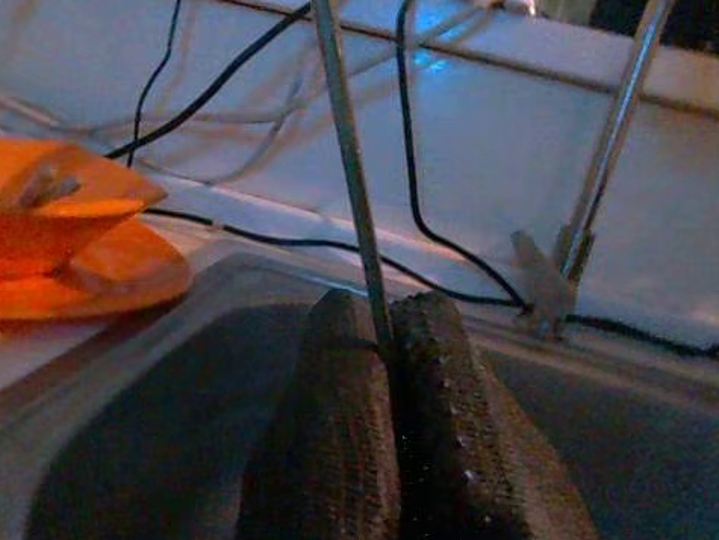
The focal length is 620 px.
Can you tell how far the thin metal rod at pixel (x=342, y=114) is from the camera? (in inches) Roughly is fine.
That's 3in.

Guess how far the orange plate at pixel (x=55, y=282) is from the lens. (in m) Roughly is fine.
About 0.36m from the camera.

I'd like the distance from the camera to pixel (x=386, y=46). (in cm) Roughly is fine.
That's 52cm.

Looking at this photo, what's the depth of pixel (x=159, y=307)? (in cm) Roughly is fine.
It's about 37cm away.

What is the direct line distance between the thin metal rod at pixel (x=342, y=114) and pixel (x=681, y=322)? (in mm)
Best guess: 548mm.

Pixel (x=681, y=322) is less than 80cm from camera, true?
Yes.

